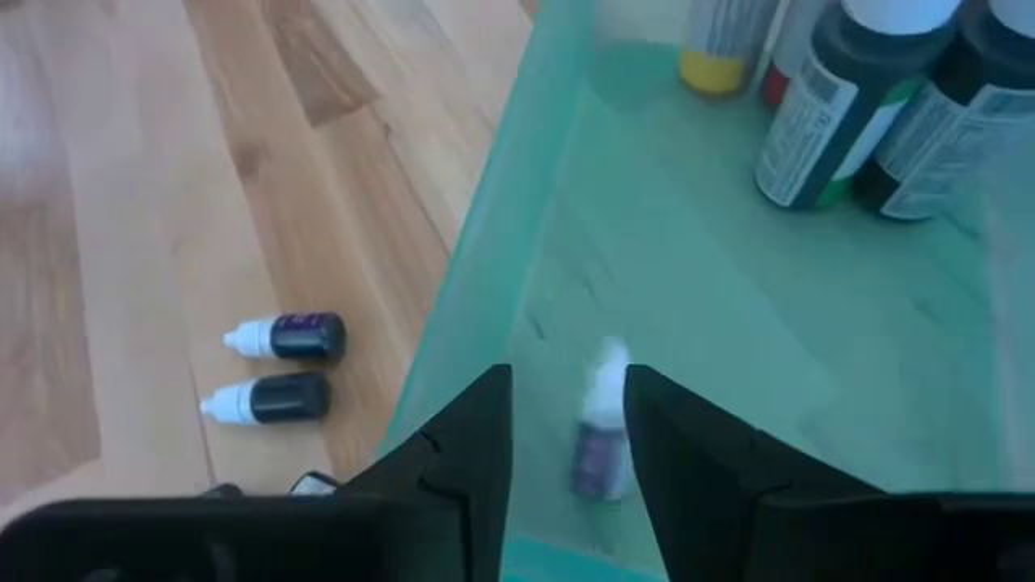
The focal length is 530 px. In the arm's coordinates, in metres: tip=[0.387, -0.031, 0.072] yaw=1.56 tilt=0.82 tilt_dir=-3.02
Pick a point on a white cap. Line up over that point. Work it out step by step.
White cap: pixel (893, 23)
Where the gripper would land: (581, 449)
Offset right in the image ≈ 0.088 m
Offset up in the image ≈ 0.093 m
Image right, in the arm's axes = (cos(yaw), sin(yaw)) = (cos(1.56), sin(1.56)) = (0.011, 1.000)
Image up, in the arm's axes = (-sin(yaw), cos(yaw)) = (-1.000, 0.011)
Move = offset right × image right + offset up × image up = 0.088 × (0.011, 1.000) + 0.093 × (-1.000, 0.011) = (-0.092, 0.089) m
Target = tip + move = (0.387, -0.031) + (-0.092, 0.089) = (0.295, 0.058) m
Distance to move = √((-0.092)² + 0.089²) = 0.128 m
Lined up already (within 0.02 m)? 0.128 ≥ 0.02, so no
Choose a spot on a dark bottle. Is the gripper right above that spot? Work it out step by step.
Dark bottle: pixel (296, 337)
Where the gripper would land: (581, 449)
Offset right in the image ≈ -0.107 m
Offset up in the image ≈ 0.041 m
Image right, in the arm's axes = (cos(yaw), sin(yaw)) = (cos(1.56), sin(1.56)) = (0.011, 1.000)
Image up, in the arm's axes = (-sin(yaw), cos(yaw)) = (-1.000, 0.011)
Move = offset right × image right + offset up × image up = -0.107 × (0.011, 1.000) + 0.041 × (-1.000, 0.011) = (-0.042, -0.107) m
Target = tip + move = (0.387, -0.031) + (-0.042, -0.107) = (0.345, -0.138) m
Distance to move = √((-0.042)² + (-0.107)²) = 0.115 m
Lined up (within 0.02 m)? 0.115 ≥ 0.02, so no
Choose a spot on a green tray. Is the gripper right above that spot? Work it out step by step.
Green tray: pixel (835, 317)
Where the gripper would land: (581, 449)
Offset right in the image ≈ 0.096 m
Offset up in the image ≈ 0.045 m
Image right, in the arm's axes = (cos(yaw), sin(yaw)) = (cos(1.56), sin(1.56)) = (0.011, 1.000)
Image up, in the arm's axes = (-sin(yaw), cos(yaw)) = (-1.000, 0.011)
Move = offset right × image right + offset up × image up = 0.096 × (0.011, 1.000) + 0.045 × (-1.000, 0.011) = (-0.044, 0.096) m
Target = tip + move = (0.387, -0.031) + (-0.044, 0.096) = (0.343, 0.065) m
Distance to move = √((-0.044)² + 0.096²) = 0.106 m
Lined up (within 0.02 m)? 0.106 ≥ 0.02, so no
